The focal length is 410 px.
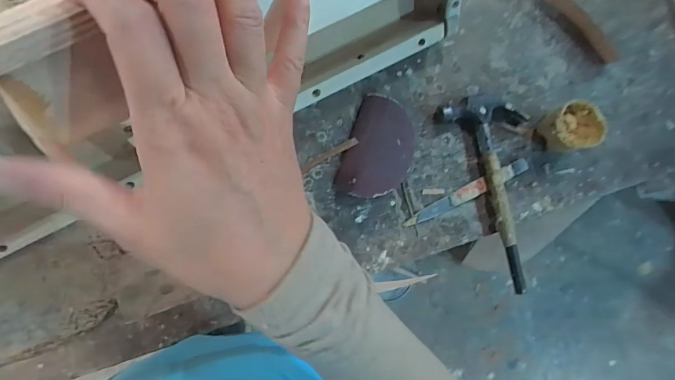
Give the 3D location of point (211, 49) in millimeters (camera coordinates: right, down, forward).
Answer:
(-47, -53, 154)

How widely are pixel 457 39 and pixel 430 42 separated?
6.6 centimetres

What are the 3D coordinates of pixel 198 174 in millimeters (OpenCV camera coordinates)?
(-53, -6, 158)

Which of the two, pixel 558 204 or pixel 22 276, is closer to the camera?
pixel 22 276

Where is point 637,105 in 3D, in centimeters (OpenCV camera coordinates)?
(40.2, -11.3, 55.2)

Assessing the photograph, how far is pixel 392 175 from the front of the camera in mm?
490

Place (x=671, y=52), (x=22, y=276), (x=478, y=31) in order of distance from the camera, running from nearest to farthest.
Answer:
1. (x=22, y=276)
2. (x=478, y=31)
3. (x=671, y=52)

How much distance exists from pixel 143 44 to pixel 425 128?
0.40m

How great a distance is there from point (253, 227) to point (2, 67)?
0.367 feet

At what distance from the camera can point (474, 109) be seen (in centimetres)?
49.5

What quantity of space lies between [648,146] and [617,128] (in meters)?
0.05

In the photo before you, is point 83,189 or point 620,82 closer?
point 83,189

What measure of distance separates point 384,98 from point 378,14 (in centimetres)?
9.2

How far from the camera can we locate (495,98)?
0.50 m

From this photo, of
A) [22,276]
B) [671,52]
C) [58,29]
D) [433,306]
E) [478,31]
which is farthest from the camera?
[433,306]

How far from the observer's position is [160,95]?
14.9 centimetres

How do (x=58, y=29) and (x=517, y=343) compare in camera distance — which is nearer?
(x=58, y=29)

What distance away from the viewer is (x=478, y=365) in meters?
1.43

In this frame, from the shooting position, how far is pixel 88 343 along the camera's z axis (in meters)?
0.45

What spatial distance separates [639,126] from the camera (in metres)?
0.56

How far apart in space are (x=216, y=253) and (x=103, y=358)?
0.38 metres

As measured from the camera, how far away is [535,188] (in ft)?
1.71

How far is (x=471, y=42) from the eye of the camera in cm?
51.4
